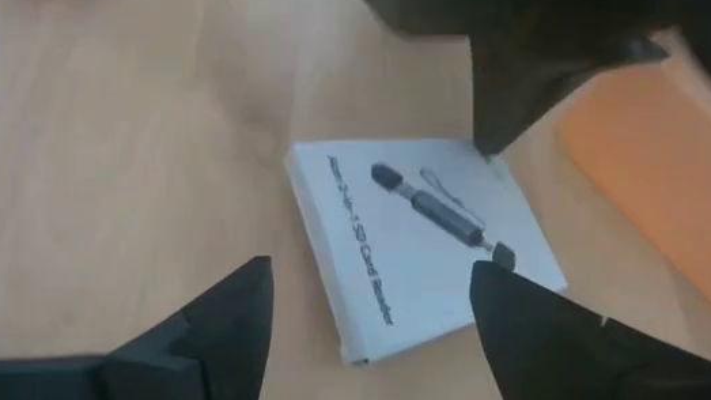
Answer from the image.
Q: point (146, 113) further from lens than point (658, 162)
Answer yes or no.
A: No
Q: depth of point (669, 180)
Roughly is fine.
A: 10in
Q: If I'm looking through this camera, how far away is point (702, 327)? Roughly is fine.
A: 10in
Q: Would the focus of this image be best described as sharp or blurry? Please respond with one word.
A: Blurry
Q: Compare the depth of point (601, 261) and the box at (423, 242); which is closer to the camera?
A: The box at (423, 242)
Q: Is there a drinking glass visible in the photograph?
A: No, there is no drinking glass in view.
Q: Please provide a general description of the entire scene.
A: A white box printed with dark text and a picture of a card reader lies on a light wooden-looking surface. Dark gripper parts intrude from the top and the lower corners of the view. Part of a flat orange object is visible at the right edge.
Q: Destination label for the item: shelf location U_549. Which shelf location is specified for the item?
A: Shelf location U_549.
